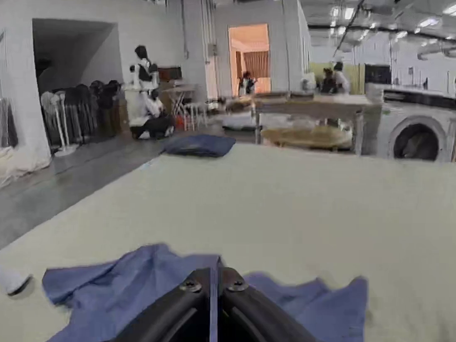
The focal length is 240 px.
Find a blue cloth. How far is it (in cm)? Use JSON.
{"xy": [188, 144], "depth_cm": 98.7}
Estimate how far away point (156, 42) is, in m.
5.28
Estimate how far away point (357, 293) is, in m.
0.27
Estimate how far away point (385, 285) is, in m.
0.30
